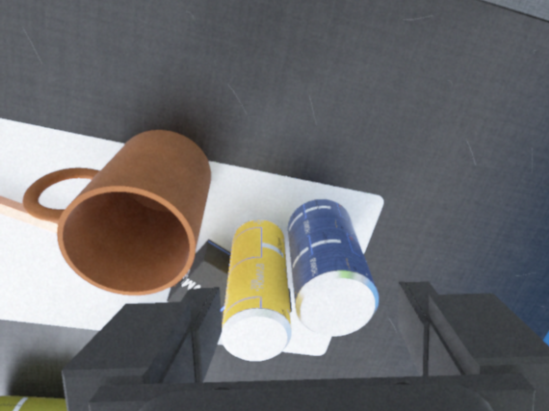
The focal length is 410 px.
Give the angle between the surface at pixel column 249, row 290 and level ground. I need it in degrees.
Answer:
90
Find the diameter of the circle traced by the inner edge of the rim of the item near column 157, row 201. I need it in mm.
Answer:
83
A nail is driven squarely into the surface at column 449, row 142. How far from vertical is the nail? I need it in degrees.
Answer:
0
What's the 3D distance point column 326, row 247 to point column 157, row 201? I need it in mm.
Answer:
175
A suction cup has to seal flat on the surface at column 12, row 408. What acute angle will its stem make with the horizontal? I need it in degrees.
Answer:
5
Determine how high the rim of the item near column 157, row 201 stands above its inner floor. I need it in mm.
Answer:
114
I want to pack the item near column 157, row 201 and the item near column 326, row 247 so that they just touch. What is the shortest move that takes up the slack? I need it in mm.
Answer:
82
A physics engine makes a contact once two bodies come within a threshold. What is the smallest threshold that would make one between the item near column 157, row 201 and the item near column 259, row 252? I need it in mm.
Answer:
43
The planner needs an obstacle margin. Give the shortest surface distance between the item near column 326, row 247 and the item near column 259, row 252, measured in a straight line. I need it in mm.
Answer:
5
